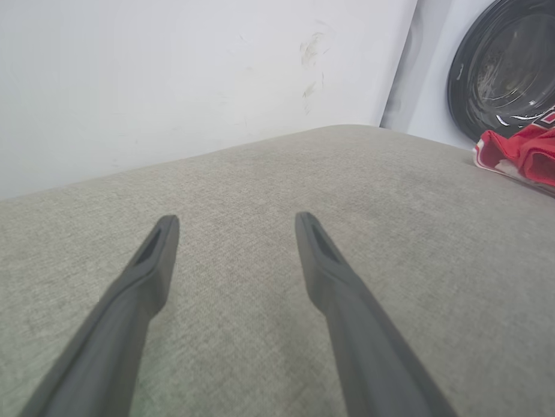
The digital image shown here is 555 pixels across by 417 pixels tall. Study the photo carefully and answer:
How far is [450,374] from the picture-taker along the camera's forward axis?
0.391 feet

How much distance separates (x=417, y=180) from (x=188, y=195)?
0.715 feet

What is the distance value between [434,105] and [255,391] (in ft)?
4.072

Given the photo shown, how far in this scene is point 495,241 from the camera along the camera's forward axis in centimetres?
21.0

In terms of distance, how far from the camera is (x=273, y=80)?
0.596 metres

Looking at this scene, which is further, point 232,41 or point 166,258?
point 232,41

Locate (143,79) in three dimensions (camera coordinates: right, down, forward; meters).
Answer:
(-0.190, -0.184, 0.396)

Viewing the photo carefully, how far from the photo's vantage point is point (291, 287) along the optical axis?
0.482 ft

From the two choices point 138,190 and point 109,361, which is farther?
point 138,190

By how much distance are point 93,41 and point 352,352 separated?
432 millimetres

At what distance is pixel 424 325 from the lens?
13.7 centimetres

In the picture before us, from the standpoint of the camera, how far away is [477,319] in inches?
5.74

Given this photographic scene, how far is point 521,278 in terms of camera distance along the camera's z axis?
179 mm

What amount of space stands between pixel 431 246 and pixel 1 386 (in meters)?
0.220

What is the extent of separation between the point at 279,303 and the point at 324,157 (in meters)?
0.226

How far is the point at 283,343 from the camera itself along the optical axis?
0.393 ft

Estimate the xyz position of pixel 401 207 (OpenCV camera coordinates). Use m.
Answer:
(0.096, -0.001, 0.236)

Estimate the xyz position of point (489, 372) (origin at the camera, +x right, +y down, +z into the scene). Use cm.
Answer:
(8.5, 6.6, 12.2)

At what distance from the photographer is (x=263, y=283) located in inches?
5.78

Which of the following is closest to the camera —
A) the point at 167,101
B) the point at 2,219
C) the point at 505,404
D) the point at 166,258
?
the point at 166,258

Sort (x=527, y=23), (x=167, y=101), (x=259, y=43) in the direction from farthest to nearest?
(x=527, y=23) → (x=259, y=43) → (x=167, y=101)

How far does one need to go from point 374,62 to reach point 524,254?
2.782 feet
